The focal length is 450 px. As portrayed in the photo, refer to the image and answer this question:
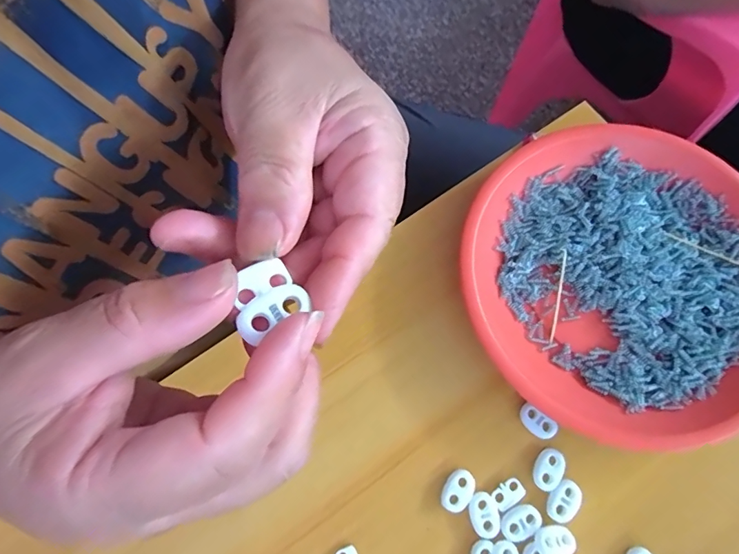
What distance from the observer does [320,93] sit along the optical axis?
152 millimetres

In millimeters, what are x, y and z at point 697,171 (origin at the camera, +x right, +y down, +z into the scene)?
(209, -67, 274)

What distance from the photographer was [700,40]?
0.392 m

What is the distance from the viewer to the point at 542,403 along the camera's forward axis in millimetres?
237

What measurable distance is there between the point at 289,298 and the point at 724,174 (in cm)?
29.0

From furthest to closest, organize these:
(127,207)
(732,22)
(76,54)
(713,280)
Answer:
(732,22)
(713,280)
(127,207)
(76,54)

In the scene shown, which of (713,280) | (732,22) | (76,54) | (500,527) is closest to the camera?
(76,54)

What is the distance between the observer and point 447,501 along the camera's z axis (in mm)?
244

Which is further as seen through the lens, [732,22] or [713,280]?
[732,22]

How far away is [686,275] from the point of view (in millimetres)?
264

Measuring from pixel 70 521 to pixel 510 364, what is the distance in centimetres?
20.1

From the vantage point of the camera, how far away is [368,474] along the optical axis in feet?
0.825

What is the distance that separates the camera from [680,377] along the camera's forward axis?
247mm

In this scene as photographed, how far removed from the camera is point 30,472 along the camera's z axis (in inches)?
4.44

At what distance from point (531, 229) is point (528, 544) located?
18.1cm

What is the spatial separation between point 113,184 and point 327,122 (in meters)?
0.113

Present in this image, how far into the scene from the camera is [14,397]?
12.1 centimetres

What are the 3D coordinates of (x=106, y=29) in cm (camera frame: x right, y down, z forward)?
(-9.6, -9.1, 16.8)

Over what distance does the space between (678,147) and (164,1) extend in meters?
0.299

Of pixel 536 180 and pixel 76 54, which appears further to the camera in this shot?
pixel 536 180

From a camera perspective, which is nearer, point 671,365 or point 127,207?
point 127,207

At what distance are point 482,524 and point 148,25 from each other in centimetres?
28.6

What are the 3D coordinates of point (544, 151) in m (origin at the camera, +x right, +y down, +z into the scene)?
(0.112, -0.079, 0.277)
